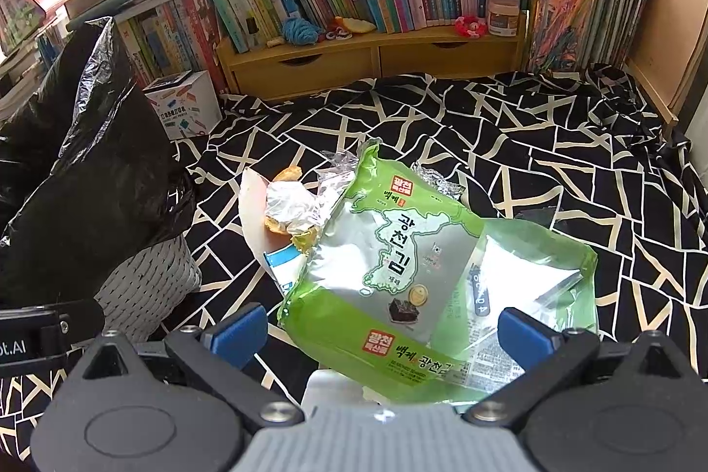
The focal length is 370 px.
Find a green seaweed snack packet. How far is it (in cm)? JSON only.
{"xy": [380, 277], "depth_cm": 23.9}
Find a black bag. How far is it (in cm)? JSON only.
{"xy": [92, 185], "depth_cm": 17.7}
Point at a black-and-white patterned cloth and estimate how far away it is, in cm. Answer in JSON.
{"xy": [567, 154], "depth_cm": 44.9}
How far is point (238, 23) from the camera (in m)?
0.508
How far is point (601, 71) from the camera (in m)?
0.518
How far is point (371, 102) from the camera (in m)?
0.552
